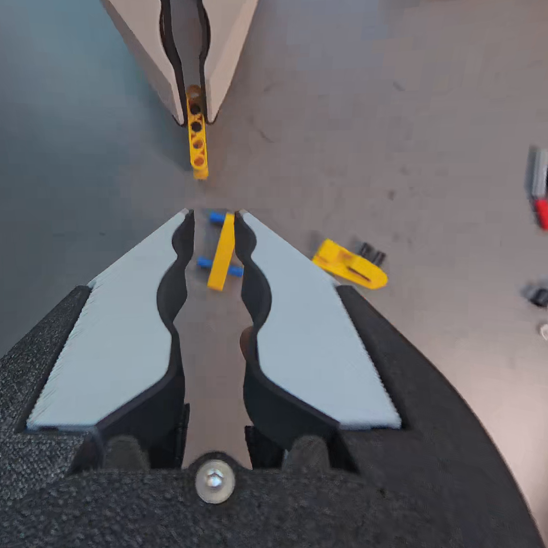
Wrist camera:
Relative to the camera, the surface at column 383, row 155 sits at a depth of 8 in.
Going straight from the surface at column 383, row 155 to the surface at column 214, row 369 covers 6 in.
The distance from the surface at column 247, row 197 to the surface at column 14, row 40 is 6 in.
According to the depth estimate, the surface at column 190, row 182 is 7 in from the camera.
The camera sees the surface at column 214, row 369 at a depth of 7 in.
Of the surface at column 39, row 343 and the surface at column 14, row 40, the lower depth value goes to the surface at column 39, row 343.
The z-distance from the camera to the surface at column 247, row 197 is 7 in.
